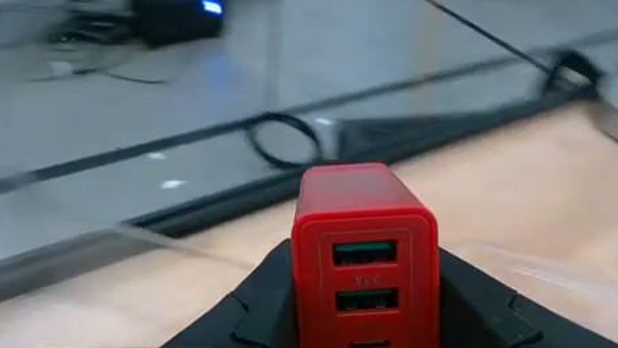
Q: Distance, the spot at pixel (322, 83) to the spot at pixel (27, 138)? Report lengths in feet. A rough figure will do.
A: 4 ft.
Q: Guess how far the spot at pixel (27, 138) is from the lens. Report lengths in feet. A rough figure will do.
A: 5 ft.
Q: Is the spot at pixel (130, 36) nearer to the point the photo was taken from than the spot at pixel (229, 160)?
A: No.
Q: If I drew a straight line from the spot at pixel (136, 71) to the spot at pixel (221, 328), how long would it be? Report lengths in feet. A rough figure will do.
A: 7 ft.
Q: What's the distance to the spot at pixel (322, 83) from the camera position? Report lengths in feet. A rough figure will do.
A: 7 ft.
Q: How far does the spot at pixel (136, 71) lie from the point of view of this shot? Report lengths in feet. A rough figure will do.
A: 7 ft.
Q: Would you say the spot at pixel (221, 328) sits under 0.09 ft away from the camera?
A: No.
